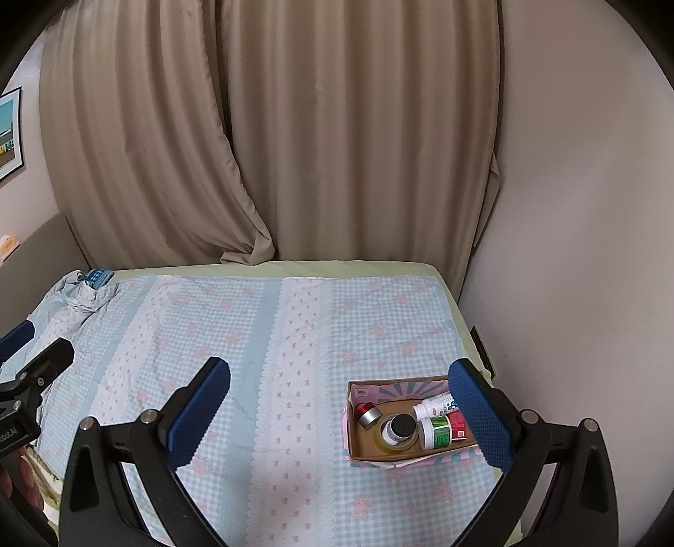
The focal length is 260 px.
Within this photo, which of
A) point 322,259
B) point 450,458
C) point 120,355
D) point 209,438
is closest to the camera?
point 450,458

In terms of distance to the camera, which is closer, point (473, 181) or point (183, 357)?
point (183, 357)

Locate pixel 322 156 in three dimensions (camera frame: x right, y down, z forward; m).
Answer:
(-0.048, -0.444, 0.796)

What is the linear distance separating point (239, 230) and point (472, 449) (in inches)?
40.22

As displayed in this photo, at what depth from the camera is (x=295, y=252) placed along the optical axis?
40.89 inches

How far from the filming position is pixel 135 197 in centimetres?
79.2

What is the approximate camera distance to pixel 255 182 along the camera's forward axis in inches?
32.92

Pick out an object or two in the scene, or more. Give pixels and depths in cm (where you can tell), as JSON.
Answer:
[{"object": "green-labelled white jar", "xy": [436, 432], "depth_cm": 40.8}, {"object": "black-capped jar", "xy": [398, 427], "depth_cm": 45.7}, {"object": "blue packet", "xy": [99, 276]}, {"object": "pink cardboard box", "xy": [356, 457]}, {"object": "white bottle", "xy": [434, 406], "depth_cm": 47.2}, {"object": "wall", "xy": [569, 253]}]

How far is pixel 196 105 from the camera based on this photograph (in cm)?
61.1

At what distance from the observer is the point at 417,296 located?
831mm

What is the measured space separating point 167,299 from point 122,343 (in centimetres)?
25.8

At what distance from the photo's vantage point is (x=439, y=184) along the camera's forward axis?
2.689 feet

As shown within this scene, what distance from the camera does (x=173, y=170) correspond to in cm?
74.3

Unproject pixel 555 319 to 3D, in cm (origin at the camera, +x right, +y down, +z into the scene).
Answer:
(57.7, 8.5, 49.5)

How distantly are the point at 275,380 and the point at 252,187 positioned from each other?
25.67 inches

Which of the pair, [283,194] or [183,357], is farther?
[283,194]

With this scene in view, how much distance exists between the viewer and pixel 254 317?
785 millimetres

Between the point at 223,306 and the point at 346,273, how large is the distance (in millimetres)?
455
